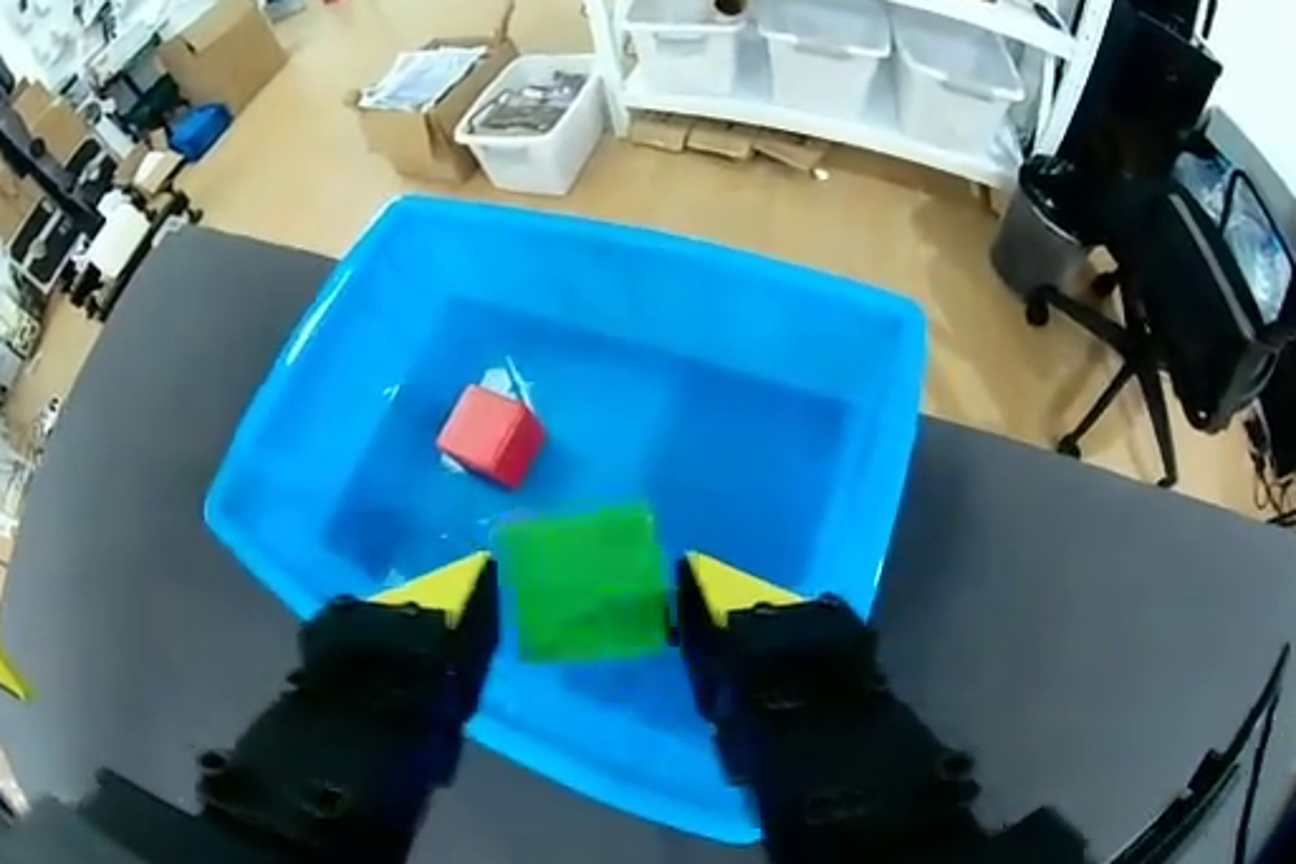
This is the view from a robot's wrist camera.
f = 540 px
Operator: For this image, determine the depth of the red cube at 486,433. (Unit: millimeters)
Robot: The camera is 199 millimeters from the red cube at 486,433.
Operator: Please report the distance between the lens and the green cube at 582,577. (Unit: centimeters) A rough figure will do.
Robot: It's about 10 centimeters away.
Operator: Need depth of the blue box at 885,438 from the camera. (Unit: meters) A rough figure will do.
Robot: I'd say 0.13 meters.
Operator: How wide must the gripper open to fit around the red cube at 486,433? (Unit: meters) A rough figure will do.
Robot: Looks like 0.04 meters.
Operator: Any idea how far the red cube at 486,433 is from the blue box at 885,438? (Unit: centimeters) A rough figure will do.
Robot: Best guess: 14 centimeters.
